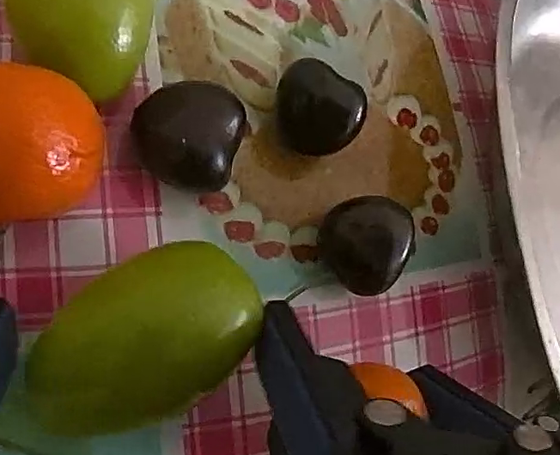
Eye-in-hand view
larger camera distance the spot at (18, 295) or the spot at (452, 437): The spot at (18, 295).
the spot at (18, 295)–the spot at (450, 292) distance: 137 millimetres.
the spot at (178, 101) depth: 125 millimetres.
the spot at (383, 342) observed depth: 162 millimetres.
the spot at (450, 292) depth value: 178 millimetres.
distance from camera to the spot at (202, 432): 133 millimetres.
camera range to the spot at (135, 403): 103 millimetres.
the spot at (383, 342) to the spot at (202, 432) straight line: 62 millimetres.
